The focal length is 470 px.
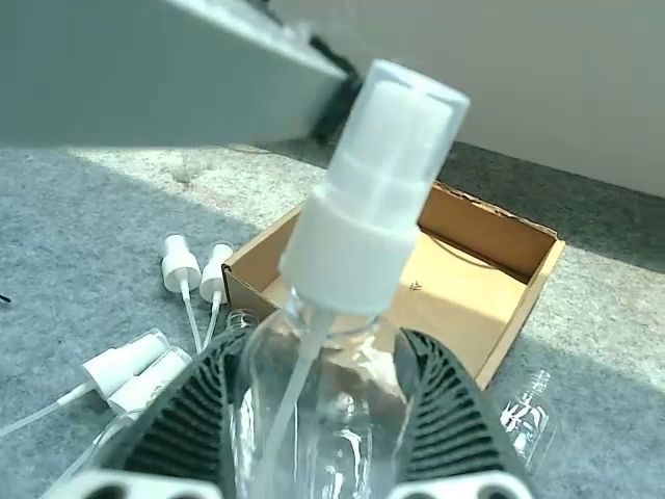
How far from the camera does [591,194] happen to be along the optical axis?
16.13 inches

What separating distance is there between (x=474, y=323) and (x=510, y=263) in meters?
0.061

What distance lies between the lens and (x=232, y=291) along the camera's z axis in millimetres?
273

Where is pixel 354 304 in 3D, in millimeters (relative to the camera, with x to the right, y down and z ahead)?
(2, 10, 83)

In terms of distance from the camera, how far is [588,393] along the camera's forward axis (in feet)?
0.883

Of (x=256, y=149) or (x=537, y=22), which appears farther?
(x=256, y=149)

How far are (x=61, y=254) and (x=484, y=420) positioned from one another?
1.065ft

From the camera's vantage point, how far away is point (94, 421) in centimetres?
24.1

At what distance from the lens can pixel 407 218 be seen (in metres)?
0.080

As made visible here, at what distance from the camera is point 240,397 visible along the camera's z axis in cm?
10.0

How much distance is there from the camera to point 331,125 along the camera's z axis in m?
0.086

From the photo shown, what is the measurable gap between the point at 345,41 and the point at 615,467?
396 mm

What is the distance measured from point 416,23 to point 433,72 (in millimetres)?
44

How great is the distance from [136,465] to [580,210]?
39.8 centimetres

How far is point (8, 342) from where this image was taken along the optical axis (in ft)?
0.890

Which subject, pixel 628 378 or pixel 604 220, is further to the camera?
pixel 604 220

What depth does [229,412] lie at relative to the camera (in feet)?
0.313

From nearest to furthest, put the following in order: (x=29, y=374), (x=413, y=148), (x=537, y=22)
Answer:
(x=413, y=148) < (x=29, y=374) < (x=537, y=22)

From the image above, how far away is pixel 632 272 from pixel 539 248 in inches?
3.42

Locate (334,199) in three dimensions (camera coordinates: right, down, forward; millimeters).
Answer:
(-2, -9, 79)

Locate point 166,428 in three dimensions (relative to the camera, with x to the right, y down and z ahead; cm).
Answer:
(-3.2, 3.2, 8.4)

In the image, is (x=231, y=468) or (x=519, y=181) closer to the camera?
(x=231, y=468)

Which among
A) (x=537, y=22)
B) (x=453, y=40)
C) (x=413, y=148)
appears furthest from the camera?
(x=453, y=40)
